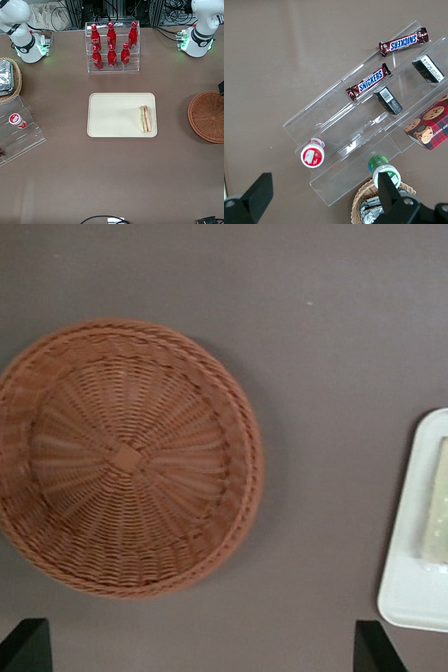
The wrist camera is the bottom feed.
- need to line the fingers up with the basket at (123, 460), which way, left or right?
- Left, judging by the image.
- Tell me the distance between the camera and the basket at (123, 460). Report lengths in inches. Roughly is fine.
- The camera is 22 inches from the basket at (123, 460).
